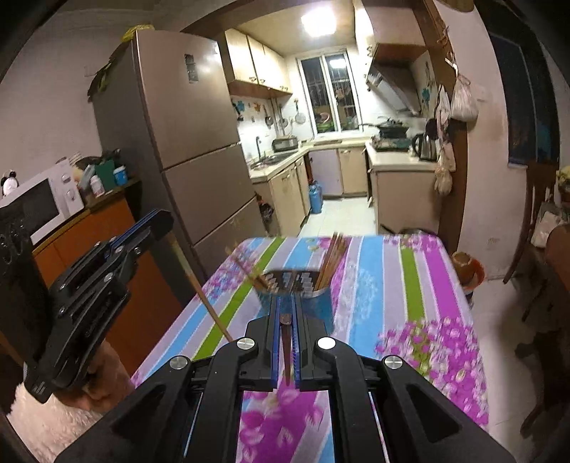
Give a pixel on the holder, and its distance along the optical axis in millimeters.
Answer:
(321,303), 383 millimeters

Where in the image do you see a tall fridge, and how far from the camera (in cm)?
(189, 125), 79.9 cm

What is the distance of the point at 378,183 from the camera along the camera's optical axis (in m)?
1.393

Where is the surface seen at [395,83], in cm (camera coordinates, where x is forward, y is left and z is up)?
(137.0, -98.5, 140.7)

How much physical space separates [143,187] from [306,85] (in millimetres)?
3021

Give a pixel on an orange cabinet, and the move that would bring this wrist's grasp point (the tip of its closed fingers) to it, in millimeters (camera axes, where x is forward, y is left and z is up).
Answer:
(143, 303), offset (739, 675, -252)

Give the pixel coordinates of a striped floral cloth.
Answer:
(410,285)

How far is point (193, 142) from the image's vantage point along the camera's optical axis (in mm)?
838

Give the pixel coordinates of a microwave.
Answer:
[36, 203]

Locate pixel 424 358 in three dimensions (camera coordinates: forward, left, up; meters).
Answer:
(0.313, -0.270, -0.221)

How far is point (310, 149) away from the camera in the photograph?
2.790 m

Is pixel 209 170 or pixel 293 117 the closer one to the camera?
pixel 209 170

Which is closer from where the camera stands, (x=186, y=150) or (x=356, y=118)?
(x=186, y=150)

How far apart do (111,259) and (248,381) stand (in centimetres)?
11.4

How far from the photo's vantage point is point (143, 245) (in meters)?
0.126

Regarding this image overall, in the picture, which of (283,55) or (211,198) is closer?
(211,198)

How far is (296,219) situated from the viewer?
2.248m

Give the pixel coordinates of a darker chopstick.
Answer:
(286, 351)

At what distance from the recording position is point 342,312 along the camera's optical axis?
48.3 centimetres

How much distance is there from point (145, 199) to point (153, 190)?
108 millimetres

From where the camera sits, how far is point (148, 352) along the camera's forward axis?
33.58 inches

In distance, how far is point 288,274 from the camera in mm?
449

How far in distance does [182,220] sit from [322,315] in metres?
0.701
